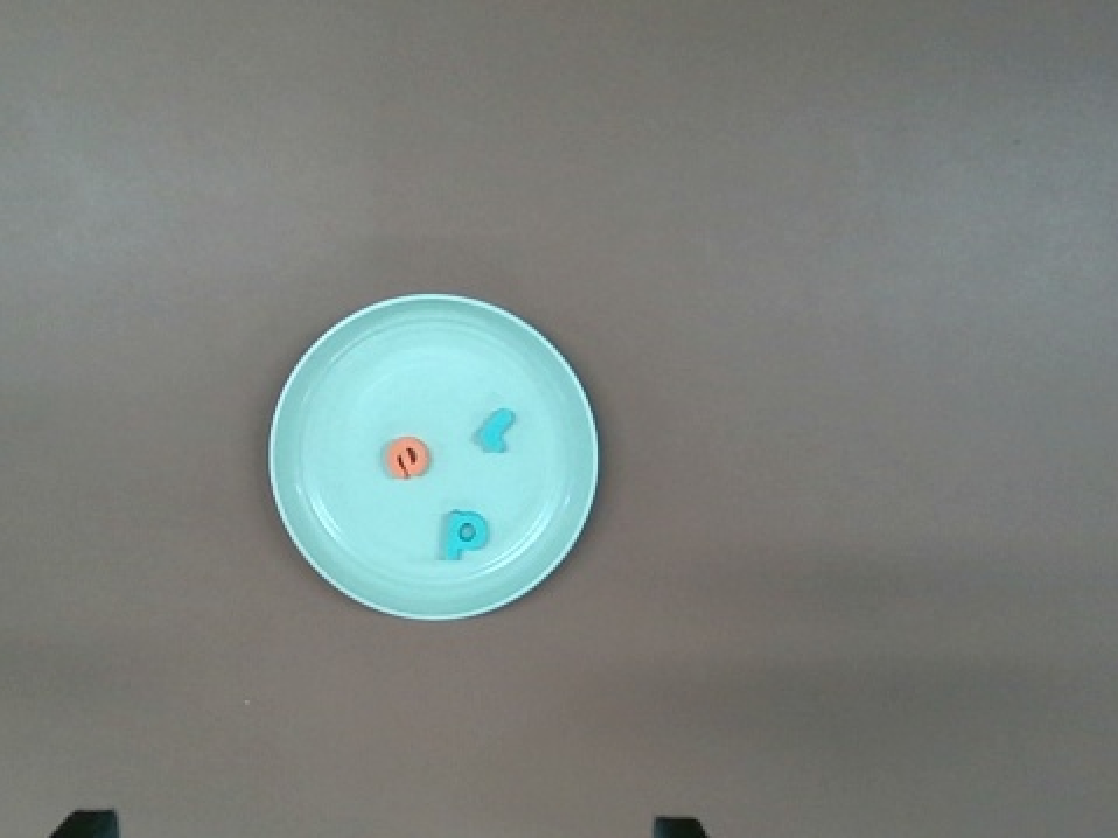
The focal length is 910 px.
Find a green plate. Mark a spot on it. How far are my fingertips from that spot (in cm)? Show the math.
Where the fingertips would meet: at (394, 836), depth ≈ 16.4 cm
Green plate: at (316, 514), depth ≈ 56.8 cm
Forward = object depth - fingertip depth = 56.8 - 16.4 = 40.4 cm
Right of the fingertips ≈ -7.6 cm
Down from the fingertips ≈ -5.5 cm
Straight-line distance = √(forward² + right² + down²) = √(40.4² + (-7.6)² + (-5.5)²) = 41.5 cm
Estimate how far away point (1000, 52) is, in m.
0.517
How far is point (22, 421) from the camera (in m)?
0.577
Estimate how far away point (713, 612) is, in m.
0.583
